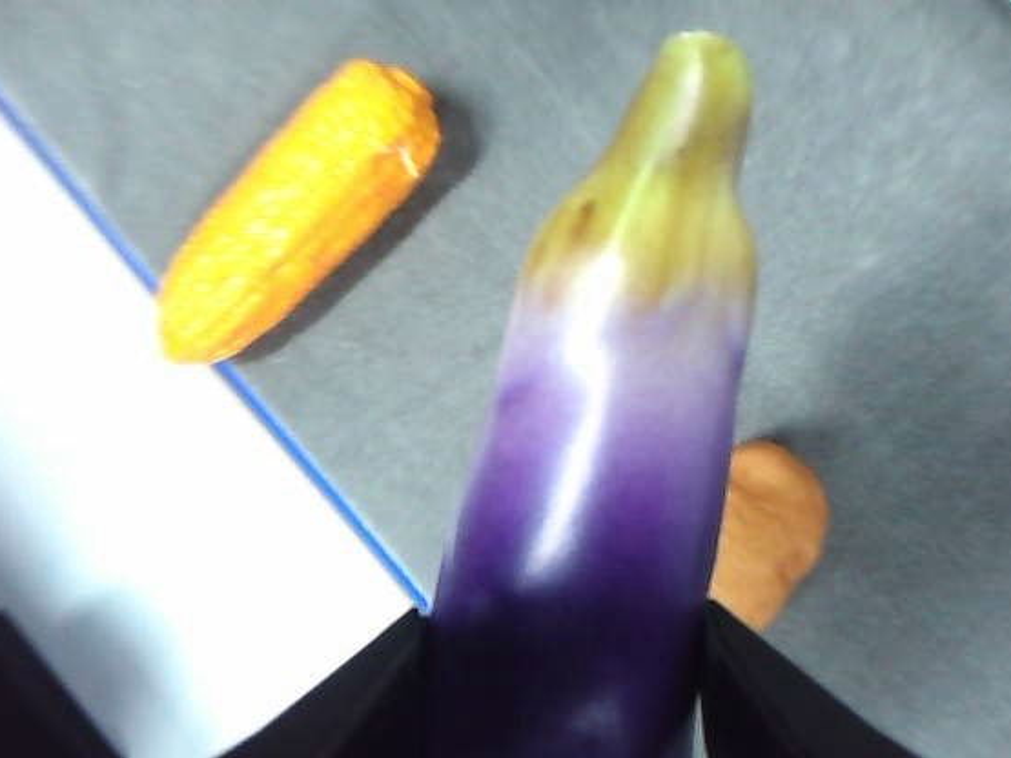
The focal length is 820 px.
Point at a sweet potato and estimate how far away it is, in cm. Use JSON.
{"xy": [775, 529], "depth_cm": 26.5}
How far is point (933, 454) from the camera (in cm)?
31.1
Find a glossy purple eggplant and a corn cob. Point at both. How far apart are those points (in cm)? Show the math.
Glossy purple eggplant: at (589, 549), depth ≈ 10.2 cm
Corn cob: at (297, 208), depth ≈ 28.9 cm
Gap across the image ≈ 13.3 cm
Depth gap = 28.9 - 10.2 = 18.7 cm
Straight-line distance = √(gap across the image² + depth gap²) = √(13.3² + 18.7²) = 22.9 cm
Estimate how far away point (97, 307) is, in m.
0.33
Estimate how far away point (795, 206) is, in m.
0.32
